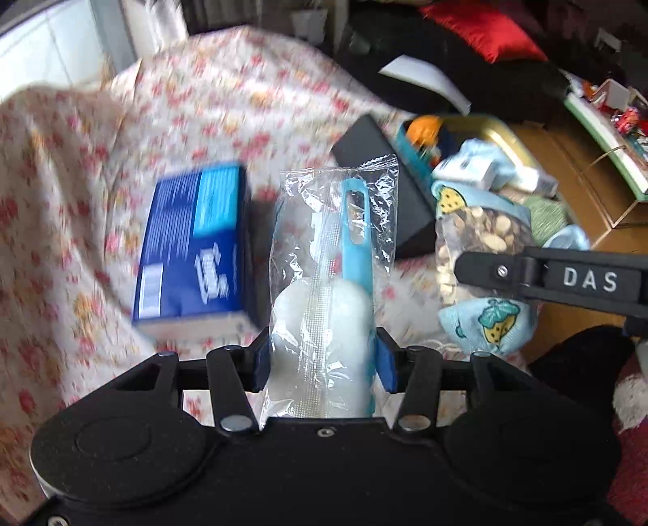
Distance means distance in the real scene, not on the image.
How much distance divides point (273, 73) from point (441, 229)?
449mm

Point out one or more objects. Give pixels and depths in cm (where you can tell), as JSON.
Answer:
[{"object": "floral cloth", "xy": [121, 161], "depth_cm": 33.4}, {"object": "blue tissue box", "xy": [194, 247], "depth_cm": 21.5}, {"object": "clear plastic packet", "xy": [330, 283]}, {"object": "black box", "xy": [413, 209], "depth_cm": 24.2}, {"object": "red cushion", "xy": [481, 28], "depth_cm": 71.7}]

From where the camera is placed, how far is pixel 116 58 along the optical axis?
0.795 m

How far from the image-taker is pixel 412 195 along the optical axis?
0.245 meters

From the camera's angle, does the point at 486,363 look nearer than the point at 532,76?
Yes

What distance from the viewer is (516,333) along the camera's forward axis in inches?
5.26

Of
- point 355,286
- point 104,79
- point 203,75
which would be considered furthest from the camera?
point 104,79

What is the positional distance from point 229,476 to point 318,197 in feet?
0.452

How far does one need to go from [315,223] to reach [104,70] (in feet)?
4.239

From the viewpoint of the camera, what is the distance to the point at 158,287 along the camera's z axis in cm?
19.9

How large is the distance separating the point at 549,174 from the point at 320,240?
47.74 inches

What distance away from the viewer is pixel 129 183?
0.325 meters

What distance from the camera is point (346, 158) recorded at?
12.27 inches

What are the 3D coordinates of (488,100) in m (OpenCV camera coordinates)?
(0.618, -0.620, 0.912)

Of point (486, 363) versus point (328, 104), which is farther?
point (328, 104)

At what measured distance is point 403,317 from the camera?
0.826 ft

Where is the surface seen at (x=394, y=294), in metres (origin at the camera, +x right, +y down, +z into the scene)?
(0.060, 0.027, 0.261)

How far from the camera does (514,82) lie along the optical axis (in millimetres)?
820
